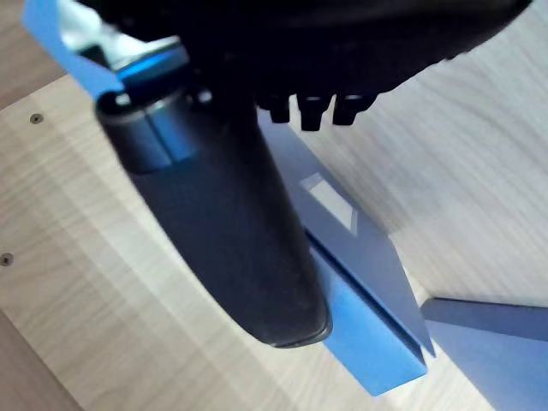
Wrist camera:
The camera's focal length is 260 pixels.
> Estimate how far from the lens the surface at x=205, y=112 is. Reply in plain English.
Around 49mm.
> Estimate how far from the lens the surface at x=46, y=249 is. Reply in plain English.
Around 281mm.
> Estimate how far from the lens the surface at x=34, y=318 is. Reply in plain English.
Around 268mm.
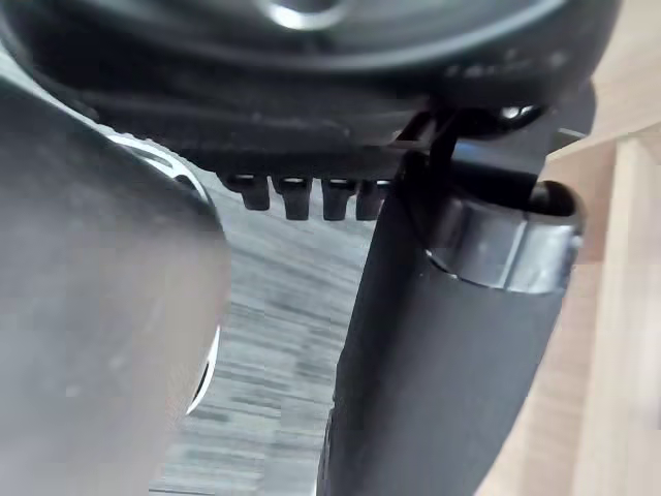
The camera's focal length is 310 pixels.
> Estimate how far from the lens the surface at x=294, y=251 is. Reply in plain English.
Around 643mm.
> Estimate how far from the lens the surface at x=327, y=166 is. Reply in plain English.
Around 76mm.
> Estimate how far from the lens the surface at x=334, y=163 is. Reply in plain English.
Around 73mm.
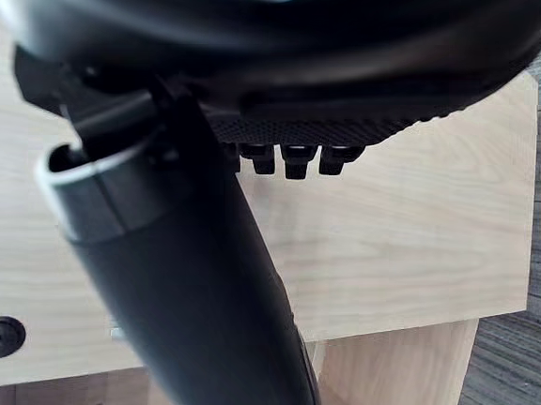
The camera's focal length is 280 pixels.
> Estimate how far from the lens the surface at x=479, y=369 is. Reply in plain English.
Around 604mm.
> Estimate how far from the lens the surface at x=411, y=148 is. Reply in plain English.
Around 314mm.
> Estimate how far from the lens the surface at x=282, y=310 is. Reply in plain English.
Around 64mm.
